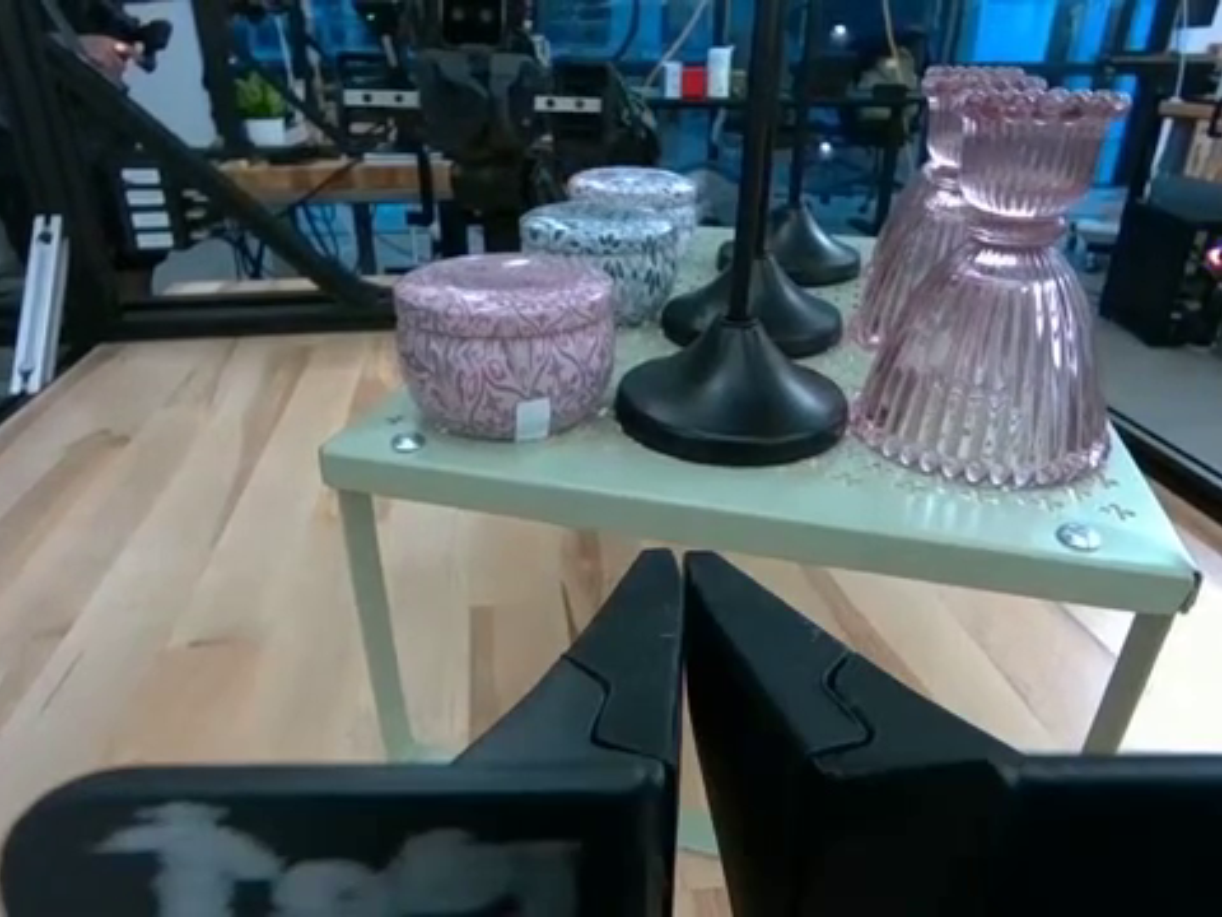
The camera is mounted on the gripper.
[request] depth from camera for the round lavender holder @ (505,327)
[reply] 21.1 cm.
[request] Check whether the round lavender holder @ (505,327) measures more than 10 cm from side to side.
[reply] No.
